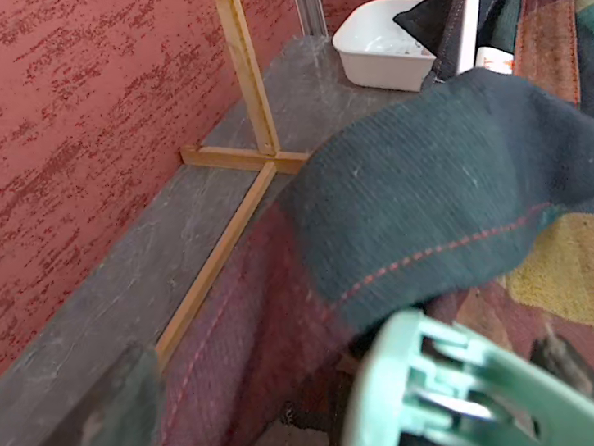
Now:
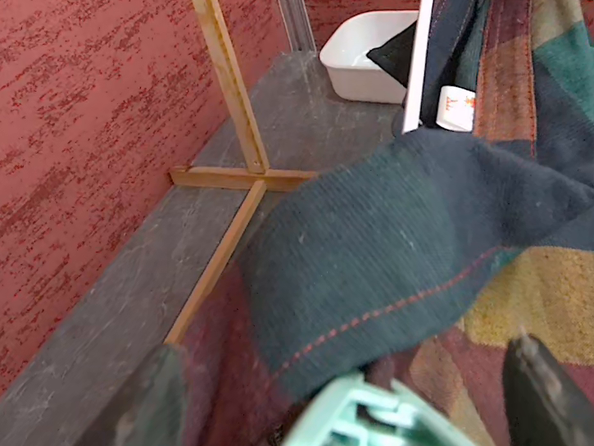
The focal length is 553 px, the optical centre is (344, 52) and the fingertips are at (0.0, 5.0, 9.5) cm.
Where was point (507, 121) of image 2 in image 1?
[548, 83]
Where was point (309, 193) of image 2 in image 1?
[361, 129]
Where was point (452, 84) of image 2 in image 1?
[489, 46]
